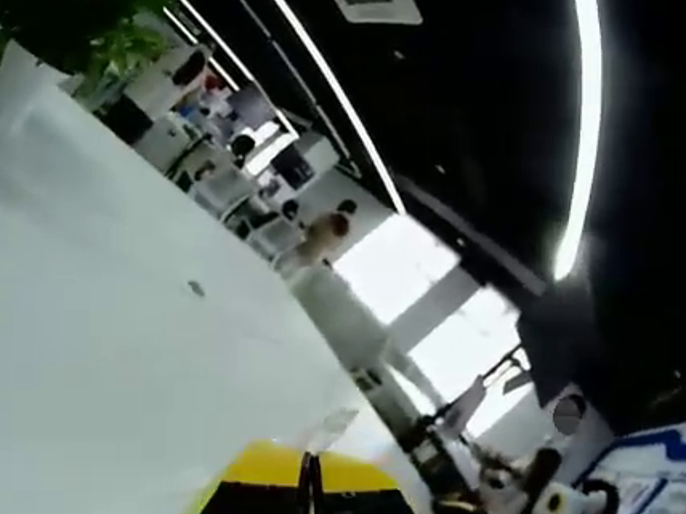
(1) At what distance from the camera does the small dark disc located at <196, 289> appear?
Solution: 0.548 m.
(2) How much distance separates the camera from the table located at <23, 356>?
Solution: 0.155 m.
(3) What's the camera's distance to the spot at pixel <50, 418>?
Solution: 0.144 m.
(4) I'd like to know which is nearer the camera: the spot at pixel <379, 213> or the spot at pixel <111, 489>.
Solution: The spot at pixel <111, 489>.
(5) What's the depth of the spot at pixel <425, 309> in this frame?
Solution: 5.015 m.
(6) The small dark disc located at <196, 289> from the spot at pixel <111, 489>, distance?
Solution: 0.425 m.
